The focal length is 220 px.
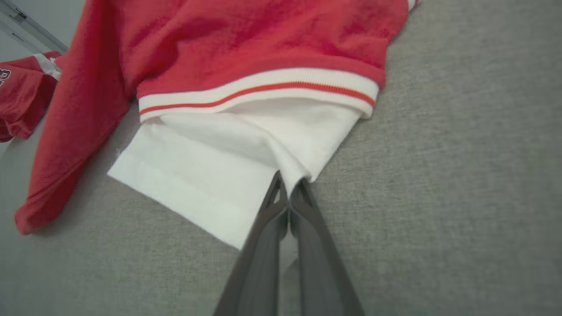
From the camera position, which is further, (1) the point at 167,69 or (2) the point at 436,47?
(1) the point at 167,69

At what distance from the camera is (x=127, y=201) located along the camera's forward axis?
0.145 metres

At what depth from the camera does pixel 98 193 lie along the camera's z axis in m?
0.161

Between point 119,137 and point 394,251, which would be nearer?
point 394,251

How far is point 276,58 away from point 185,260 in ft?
0.386

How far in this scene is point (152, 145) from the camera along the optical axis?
0.491 feet

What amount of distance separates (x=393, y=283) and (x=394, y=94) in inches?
3.21

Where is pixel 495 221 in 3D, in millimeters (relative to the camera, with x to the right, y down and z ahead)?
(75, 22, 73)

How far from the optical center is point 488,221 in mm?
74

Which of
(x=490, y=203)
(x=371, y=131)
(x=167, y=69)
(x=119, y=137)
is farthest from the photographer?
(x=119, y=137)

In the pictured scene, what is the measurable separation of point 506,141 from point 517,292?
0.175 ft

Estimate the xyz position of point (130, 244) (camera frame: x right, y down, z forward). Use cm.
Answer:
(-9.3, 5.3, 13.1)

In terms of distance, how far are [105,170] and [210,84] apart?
115 millimetres

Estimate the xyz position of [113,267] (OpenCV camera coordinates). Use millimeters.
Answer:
(-104, 68, 131)

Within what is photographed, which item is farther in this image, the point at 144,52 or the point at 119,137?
the point at 119,137

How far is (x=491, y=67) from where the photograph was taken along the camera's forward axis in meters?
0.093

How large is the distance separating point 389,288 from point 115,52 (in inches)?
9.09

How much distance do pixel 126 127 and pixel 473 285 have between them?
235mm

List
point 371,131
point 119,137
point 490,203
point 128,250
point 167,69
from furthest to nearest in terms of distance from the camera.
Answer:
point 119,137, point 167,69, point 128,250, point 371,131, point 490,203

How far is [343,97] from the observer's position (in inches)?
4.03

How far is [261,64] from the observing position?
0.121m

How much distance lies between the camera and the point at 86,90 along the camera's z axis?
156 millimetres

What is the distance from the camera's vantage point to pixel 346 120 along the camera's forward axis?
0.104 m
